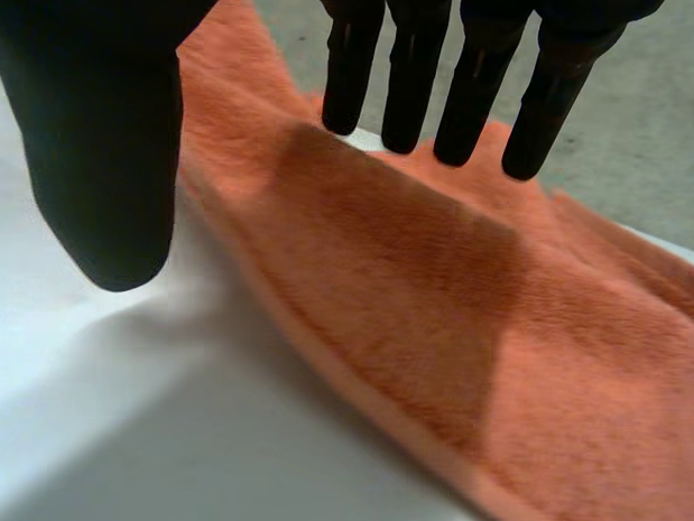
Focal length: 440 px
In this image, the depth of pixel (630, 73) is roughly 53.2 centimetres.
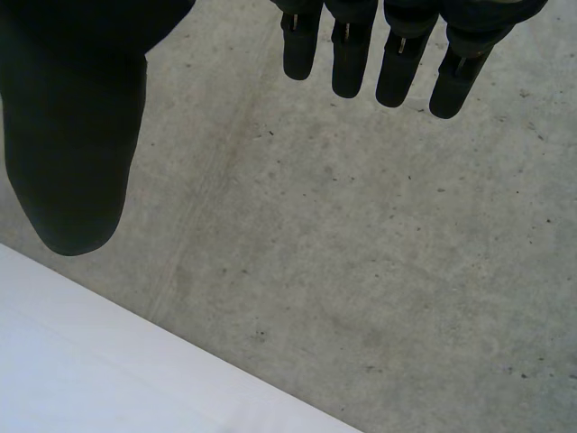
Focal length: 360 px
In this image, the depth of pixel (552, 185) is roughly 59.5 centimetres.
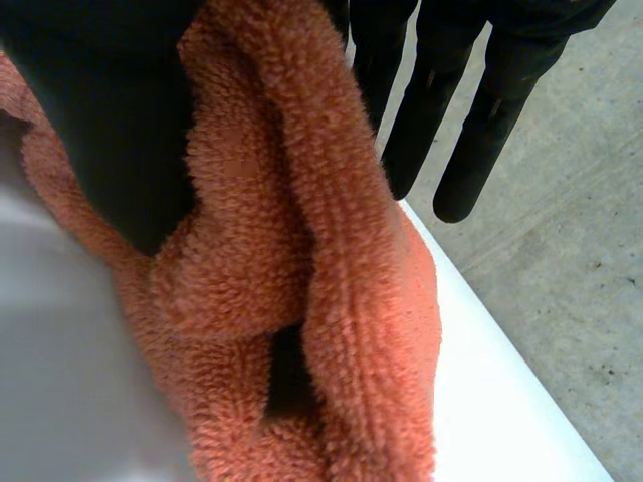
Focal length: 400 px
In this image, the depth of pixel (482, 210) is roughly 61.9 centimetres.
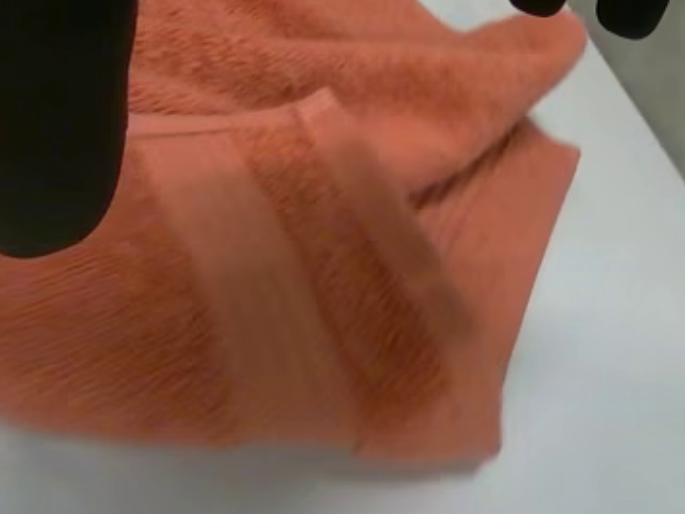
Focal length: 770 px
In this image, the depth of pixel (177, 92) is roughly 27.4 centimetres.
